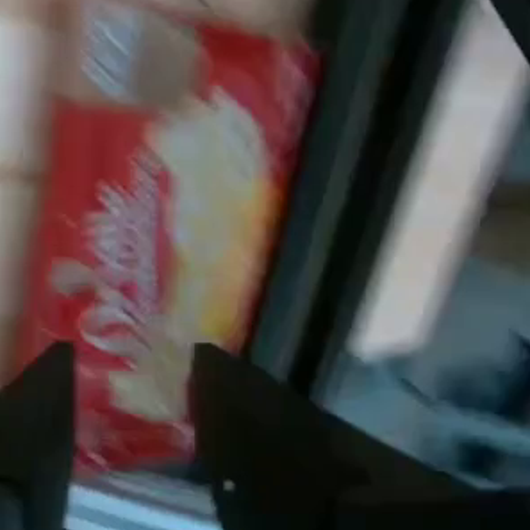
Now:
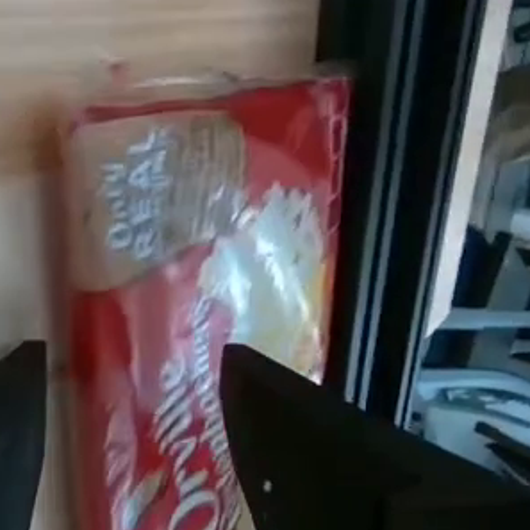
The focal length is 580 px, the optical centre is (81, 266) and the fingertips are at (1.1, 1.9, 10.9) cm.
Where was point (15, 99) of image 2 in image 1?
out of view
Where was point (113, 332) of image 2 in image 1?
[72, 131]
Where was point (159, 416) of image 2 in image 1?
[97, 224]
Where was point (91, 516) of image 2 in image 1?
[37, 260]
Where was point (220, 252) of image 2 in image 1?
[164, 121]
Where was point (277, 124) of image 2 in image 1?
[238, 53]
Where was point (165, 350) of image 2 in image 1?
[108, 169]
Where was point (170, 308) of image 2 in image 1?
[118, 139]
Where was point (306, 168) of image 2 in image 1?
[259, 97]
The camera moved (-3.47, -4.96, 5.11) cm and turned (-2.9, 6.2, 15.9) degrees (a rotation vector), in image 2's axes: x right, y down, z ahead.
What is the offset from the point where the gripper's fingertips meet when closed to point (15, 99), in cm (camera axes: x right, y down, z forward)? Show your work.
Match in image 1: out of view, so can't triangulate
Depth: about 9.0 cm
Right of the camera = (x - centre x) * depth / focal length = (15 - 81) * 9.0 / 580 = -1.0 cm
Down from the camera = (y - centre y) * depth / focal length = (99 - 266) * 9.0 / 580 = -2.6 cm
Offset = (right, down, depth) - fingertips = (-1.0, -2.6, 9.0) - (1.1, 1.9, 10.9) = (-2.1, -4.5, -1.9) cm
Is that point where the fingertips would close? no
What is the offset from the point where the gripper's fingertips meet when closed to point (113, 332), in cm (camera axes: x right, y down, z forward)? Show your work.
Match in image 1: (72, 131)
Lens distortion: small
With the camera's turn undone = (72, 131) rotated by (2.9, -6.2, -15.9) degrees = (-33, 115)
Disparity in y = 115 - 332 = -217 px
Pixels from centre = 115 - 266 = -151 px
Depth = (focal length * move down - pixels from centre * move ahead) / disparity = (580 * (-4.96) - (-151) * 5.11) / (-217) = (-2876.8 - (-771.61)) / (-217) = -2105.19 / (-217) = 9.7 cm
Right of the camera = (x - centre x) * depth / focal length = (113 - 81) * 9.7 / 580 = 0.5 cm
Down from the camera = (y - centre y) * depth / focal length = (332 - 266) * 9.7 / 580 = 1.1 cm
Offset = (right, down, depth) - fingertips = (0.5, 1.1, 9.7) - (1.1, 1.9, 10.9) = (-0.6, -0.8, -1.2) cm
Is that point where the fingertips would close? maybe
